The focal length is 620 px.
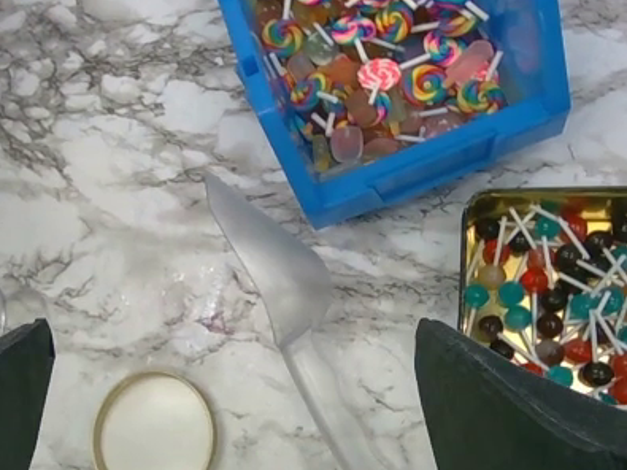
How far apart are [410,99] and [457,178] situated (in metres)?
0.06

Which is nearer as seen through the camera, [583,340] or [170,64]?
[583,340]

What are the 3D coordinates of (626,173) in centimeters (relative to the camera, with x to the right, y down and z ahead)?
(18.1, -3.5, 37.9)

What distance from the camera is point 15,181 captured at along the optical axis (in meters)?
0.48

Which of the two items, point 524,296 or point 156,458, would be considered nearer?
point 524,296

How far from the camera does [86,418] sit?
406 mm

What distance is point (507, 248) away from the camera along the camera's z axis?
0.37m

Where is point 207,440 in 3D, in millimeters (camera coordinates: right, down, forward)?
(-67, 130, 384)

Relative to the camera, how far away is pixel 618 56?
40.1 cm

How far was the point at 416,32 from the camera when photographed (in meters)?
0.39

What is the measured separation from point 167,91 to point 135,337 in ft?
0.61

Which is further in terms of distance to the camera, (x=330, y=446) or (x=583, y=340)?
(x=330, y=446)

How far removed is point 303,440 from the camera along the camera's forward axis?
372 mm

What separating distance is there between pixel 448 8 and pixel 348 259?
0.522ft

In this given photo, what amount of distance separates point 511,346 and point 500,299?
1.08 inches

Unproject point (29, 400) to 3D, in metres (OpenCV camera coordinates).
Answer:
(-0.062, 0.036, 0.129)

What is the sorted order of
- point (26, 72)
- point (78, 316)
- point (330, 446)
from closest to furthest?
point (330, 446) → point (78, 316) → point (26, 72)

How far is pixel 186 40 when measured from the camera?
18.85 inches

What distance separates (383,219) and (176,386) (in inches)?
6.77

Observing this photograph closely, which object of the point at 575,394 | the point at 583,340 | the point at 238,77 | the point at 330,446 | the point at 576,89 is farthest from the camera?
the point at 238,77

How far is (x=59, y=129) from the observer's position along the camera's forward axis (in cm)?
48.2

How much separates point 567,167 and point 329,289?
161 millimetres

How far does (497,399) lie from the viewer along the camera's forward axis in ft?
0.33
